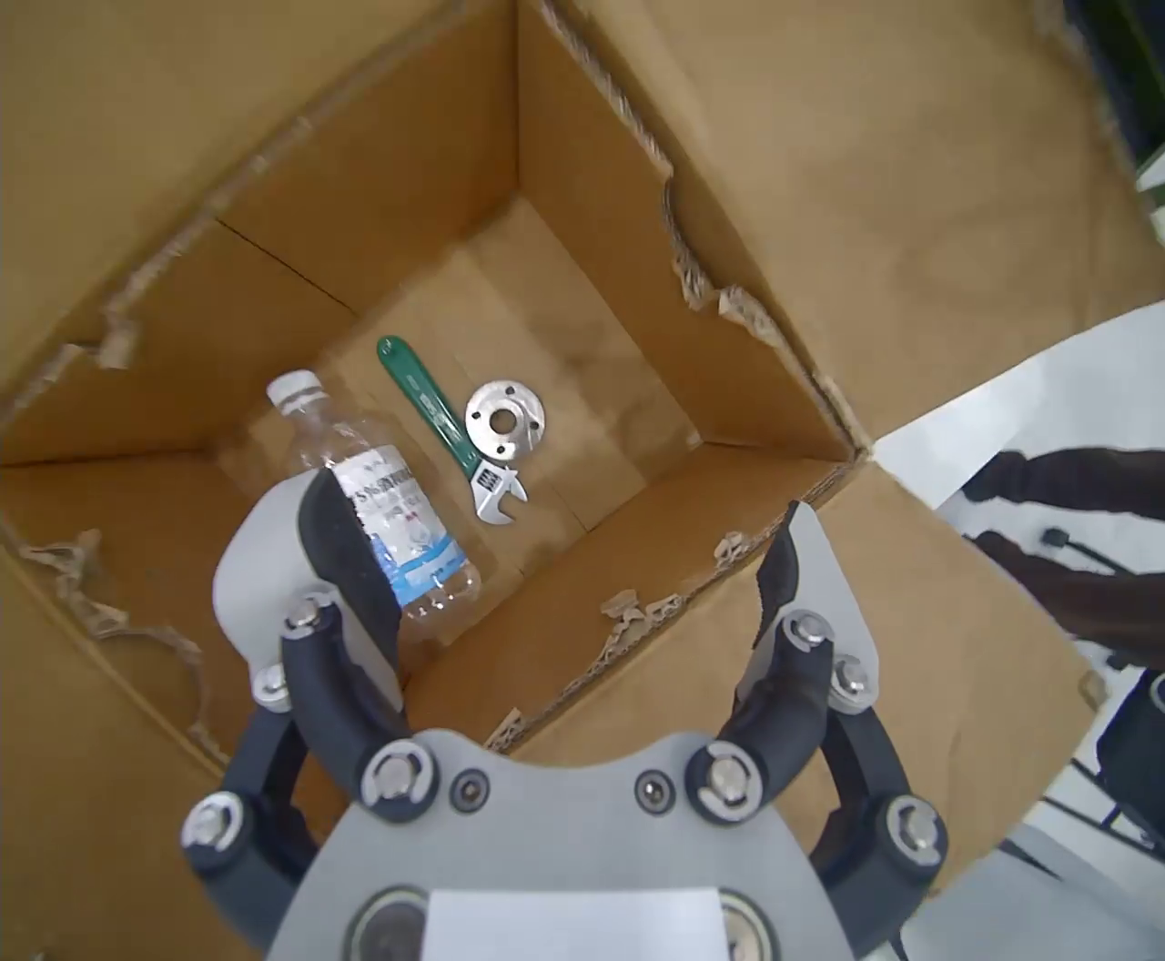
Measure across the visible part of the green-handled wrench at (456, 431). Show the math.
Physical size: about 13.5 cm
Endpoints: (397, 337), (500, 500)
Size in pixels = sqrt((500 - 397)^2 + (500 - 337)^2) = 193 px
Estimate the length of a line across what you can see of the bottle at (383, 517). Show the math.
Physical size: about 20.9 cm
Endpoints: (284, 374), (455, 620)
Size in pixels = sqrt((455 - 284)^2 + (620 - 374)^2) = 300 px
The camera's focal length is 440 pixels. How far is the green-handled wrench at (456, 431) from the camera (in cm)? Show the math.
Distance from the camera = focal length * physical size / size in pixels = 440 * 13.5 / 193 = 30.8 cm
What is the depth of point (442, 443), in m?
0.31
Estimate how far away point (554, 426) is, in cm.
32.4
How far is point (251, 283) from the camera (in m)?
0.19
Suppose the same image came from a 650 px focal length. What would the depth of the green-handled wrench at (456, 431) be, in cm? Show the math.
Distance from the camera = focal length * physical size / size in pixels = 650 * 13.5 / 193 = 45.5 cm
